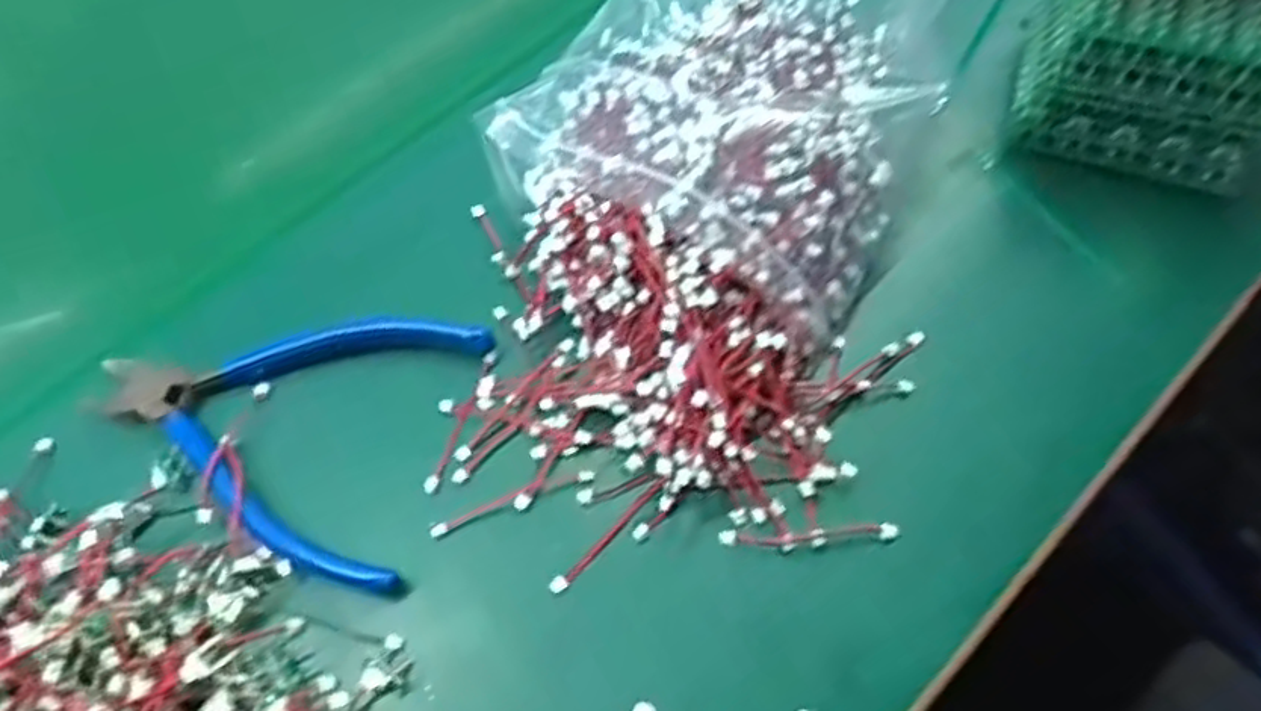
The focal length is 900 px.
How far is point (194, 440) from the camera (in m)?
0.319
